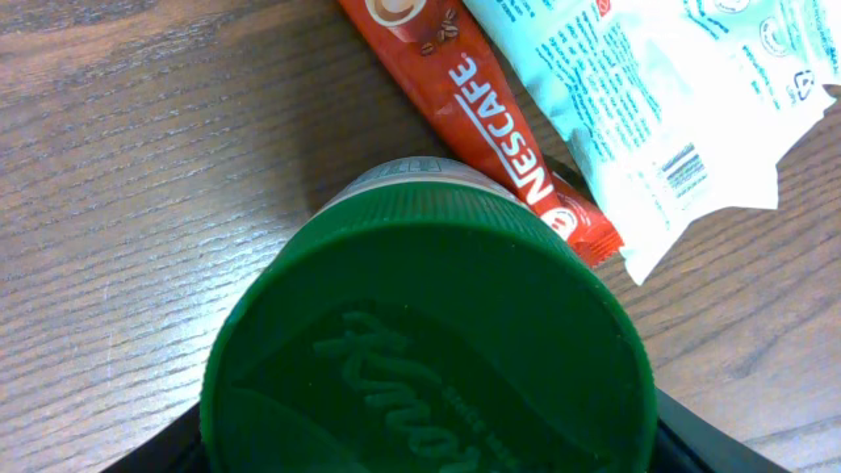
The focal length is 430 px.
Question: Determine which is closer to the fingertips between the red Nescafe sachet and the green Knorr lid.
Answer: The green Knorr lid.

